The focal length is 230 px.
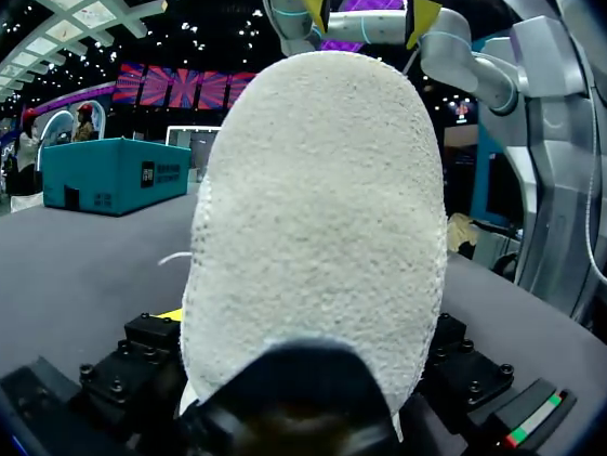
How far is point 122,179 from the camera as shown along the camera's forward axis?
31.4cm

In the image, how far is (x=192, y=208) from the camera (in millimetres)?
462

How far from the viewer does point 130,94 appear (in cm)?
354.1

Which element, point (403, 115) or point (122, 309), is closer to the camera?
point (403, 115)

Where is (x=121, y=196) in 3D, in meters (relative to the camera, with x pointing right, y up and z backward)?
(-0.331, 0.055, -0.318)

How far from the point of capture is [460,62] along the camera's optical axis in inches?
11.80

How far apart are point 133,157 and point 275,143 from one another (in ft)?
1.437

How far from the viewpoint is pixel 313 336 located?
0.152 feet

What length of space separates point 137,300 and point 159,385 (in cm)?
12.2

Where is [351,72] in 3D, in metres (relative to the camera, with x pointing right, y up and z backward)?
(0.014, 0.047, -0.056)

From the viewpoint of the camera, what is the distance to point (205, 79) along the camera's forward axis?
4.226 metres

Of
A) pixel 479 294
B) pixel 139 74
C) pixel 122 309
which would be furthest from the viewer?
pixel 139 74

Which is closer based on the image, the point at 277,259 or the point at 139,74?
the point at 277,259

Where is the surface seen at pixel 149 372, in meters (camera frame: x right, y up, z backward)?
(-0.044, -0.041, -0.045)

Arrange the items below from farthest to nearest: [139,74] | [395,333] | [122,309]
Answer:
[139,74] > [122,309] > [395,333]

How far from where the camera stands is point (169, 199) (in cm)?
52.4

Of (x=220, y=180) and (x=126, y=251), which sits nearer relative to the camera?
(x=220, y=180)

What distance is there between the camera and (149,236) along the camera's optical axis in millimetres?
263

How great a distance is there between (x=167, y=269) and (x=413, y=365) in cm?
21.5

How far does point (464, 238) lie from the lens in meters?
1.990

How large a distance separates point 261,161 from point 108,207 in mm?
430

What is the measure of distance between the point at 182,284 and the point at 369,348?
0.175 m

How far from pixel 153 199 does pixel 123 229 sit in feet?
0.659
